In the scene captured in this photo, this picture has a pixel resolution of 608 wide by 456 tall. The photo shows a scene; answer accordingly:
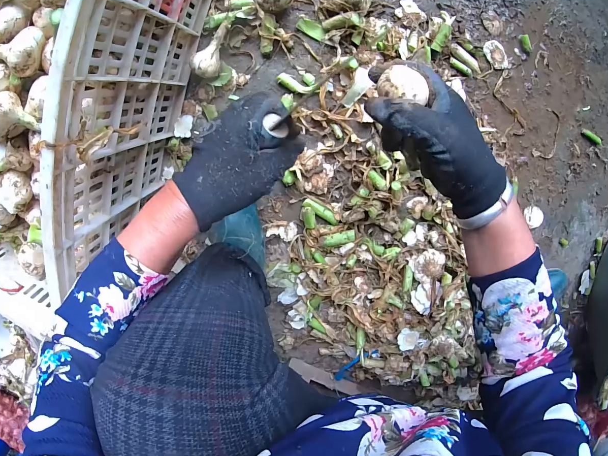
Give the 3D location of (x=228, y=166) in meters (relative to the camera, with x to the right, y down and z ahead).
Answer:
(-0.057, -0.048, 0.231)

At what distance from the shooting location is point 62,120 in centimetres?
18.3

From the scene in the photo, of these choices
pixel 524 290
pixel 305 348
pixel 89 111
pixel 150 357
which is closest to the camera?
pixel 150 357

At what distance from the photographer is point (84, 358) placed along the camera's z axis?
0.600ft

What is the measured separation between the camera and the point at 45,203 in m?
0.193

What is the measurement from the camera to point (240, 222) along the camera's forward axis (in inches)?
17.57

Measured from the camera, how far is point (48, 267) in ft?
0.706

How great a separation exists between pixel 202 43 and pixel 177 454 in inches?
19.66

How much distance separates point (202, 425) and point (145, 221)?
16.6 centimetres

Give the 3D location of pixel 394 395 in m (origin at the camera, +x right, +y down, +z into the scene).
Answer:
(0.230, 0.396, 0.656)

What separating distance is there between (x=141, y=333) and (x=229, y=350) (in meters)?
0.067

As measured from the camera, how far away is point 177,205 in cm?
22.8

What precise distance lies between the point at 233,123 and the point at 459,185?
18.0cm

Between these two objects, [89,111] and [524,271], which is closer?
[524,271]

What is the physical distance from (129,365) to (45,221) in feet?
0.495

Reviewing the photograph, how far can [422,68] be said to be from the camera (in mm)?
228

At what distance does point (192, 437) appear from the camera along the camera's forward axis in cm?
13.1

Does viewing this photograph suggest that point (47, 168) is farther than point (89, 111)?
No

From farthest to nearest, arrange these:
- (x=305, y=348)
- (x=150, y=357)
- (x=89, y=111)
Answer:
(x=305, y=348) → (x=89, y=111) → (x=150, y=357)

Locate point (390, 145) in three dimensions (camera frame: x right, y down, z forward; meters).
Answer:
(0.083, -0.079, 0.281)

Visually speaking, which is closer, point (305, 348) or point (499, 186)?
point (499, 186)

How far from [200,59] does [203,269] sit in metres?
0.290

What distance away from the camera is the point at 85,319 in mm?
199
